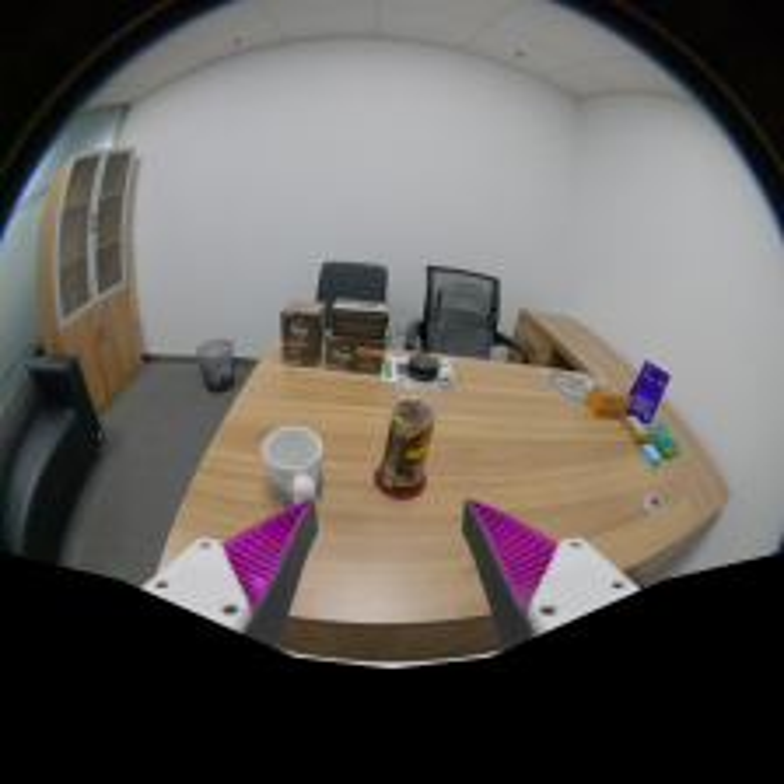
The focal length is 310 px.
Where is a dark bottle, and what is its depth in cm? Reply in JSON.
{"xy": [400, 470], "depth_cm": 44.4}
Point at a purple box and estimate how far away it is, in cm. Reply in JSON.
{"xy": [652, 383], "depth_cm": 70.9}
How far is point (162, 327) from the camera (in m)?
1.867
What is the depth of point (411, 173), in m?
1.500
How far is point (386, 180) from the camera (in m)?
1.519
